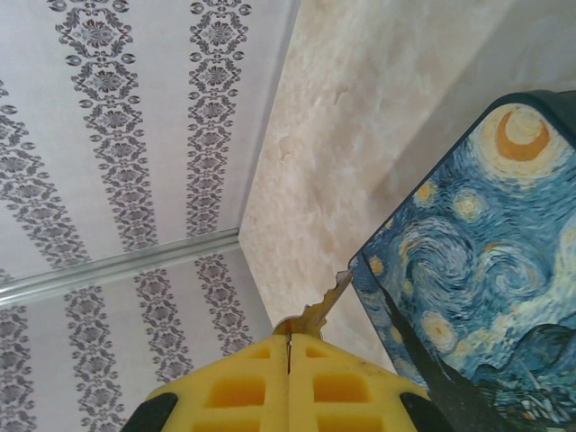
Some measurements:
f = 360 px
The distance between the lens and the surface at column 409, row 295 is 21.1 cm.
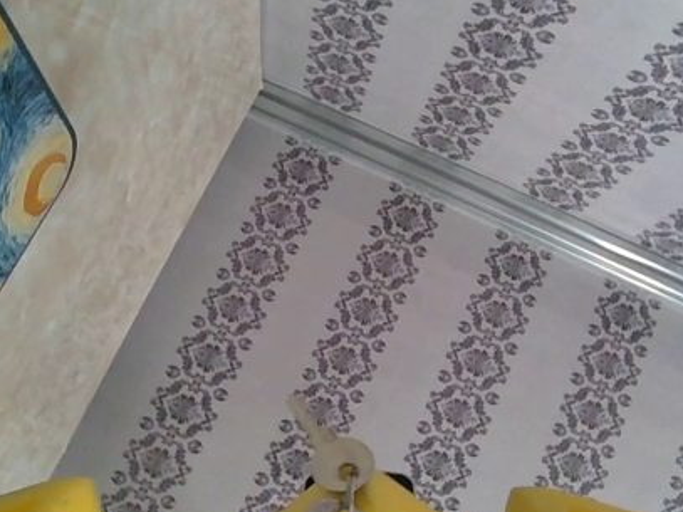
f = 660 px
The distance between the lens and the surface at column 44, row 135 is 17.0 cm.
